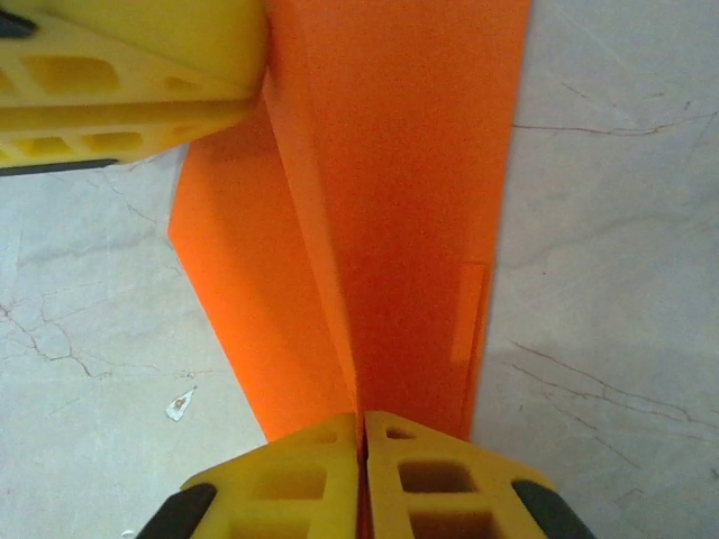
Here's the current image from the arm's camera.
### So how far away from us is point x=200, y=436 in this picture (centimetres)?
Looks like 11.4 cm.

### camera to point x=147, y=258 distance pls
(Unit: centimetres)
It's 13.5 cm away.

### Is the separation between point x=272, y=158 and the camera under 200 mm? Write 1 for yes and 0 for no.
1

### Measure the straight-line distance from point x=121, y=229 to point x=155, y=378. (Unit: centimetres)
Straight line: 5.2 cm.

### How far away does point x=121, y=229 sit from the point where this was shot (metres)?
Looks like 0.143 m.

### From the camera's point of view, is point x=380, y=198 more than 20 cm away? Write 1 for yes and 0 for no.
0

